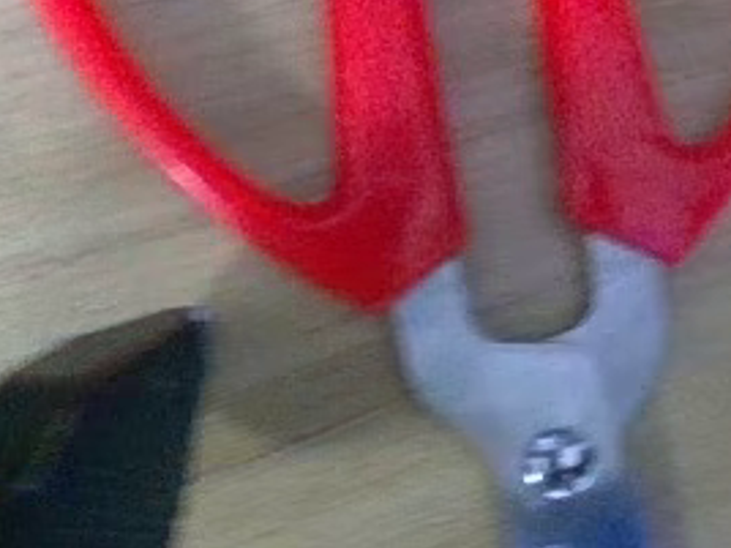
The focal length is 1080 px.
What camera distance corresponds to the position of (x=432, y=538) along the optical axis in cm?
10.7

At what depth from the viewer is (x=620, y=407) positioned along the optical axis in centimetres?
10.6

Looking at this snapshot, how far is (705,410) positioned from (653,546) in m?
0.015

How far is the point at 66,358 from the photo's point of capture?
3.39 inches

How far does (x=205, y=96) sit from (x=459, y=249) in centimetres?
2.9

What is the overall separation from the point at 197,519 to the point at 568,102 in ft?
0.180

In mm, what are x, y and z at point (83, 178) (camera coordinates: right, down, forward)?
(-28, -9, 109)

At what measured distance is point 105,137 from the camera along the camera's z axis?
0.358 ft

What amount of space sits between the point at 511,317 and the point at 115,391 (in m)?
0.043

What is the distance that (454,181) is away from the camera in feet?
0.346

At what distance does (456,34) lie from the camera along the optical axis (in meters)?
0.111

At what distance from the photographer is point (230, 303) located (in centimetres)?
10.8

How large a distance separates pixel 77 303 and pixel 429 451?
38mm

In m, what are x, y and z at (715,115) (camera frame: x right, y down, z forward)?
(0.037, -0.017, 0.111)

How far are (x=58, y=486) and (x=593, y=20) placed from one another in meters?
0.066

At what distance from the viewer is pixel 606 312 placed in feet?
0.349

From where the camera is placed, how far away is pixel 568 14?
0.345 feet

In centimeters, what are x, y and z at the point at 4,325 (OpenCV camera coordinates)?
(-3.5, 0.5, 10.8)
